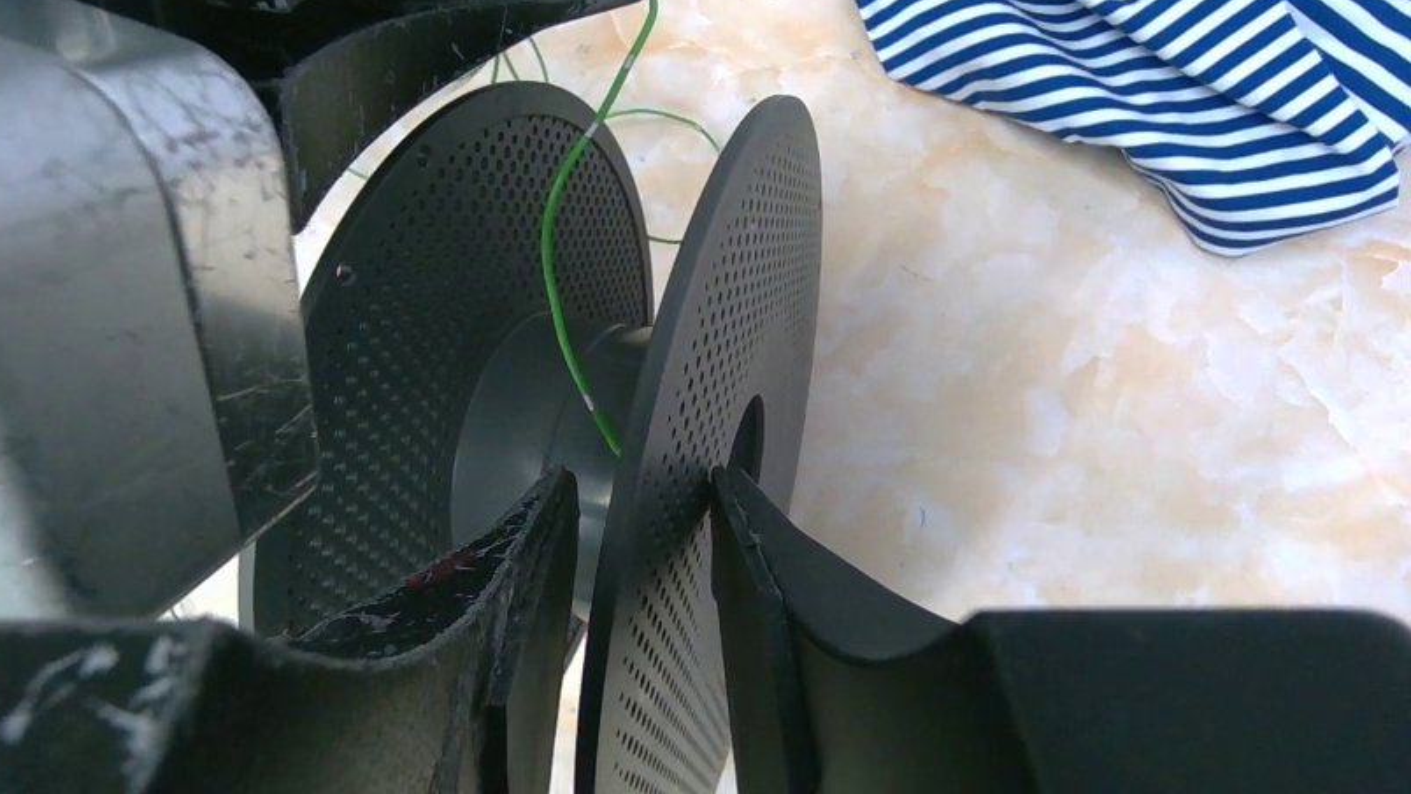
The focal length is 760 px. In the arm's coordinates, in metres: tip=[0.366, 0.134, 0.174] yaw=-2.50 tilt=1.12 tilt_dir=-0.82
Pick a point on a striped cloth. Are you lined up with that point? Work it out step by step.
Striped cloth: pixel (1211, 60)
Where the gripper would land if lowered vertically: (740, 522)
Error right in the image ≈ 0.166 m
Error up in the image ≈ 0.146 m
Image right, in the arm's axes = (cos(yaw), sin(yaw)) = (cos(-2.50), sin(-2.50)) = (-0.801, -0.598)
Image up, in the arm's axes = (-sin(yaw), cos(yaw)) = (0.598, -0.801)
Move = error right × image right + error up × image up = 0.166 × (-0.801, -0.598) + 0.146 × (0.598, -0.801) = (-0.046, -0.216) m
Target = tip + move = (0.366, 0.134) + (-0.046, -0.216) = (0.320, -0.082) m
Length of the move = √((-0.046)² + (-0.216)²) = 0.221 m
Lined up (within 0.02 m)? 0.221 ≥ 0.02, so no
